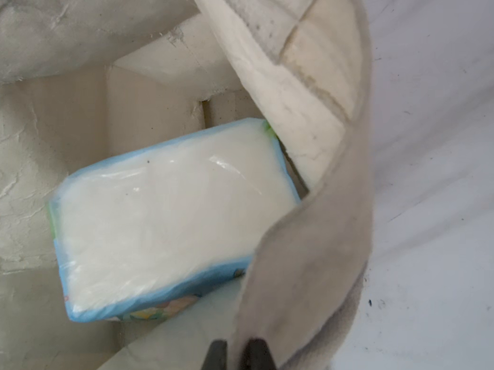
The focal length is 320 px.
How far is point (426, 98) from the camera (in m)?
0.281
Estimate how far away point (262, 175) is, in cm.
15.6
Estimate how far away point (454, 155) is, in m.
0.265
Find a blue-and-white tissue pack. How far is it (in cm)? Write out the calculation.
Location: (163, 217)
Edge pixels: (150, 147), (195, 294)
Span in the image = sqrt((195 - 150)^2 + (294 - 147)^2) = 154 px
Physical span: about 7.4 cm
Distance = focal length * physical span / span in the image = 320 * 7.4 / 154 = 15.4 cm
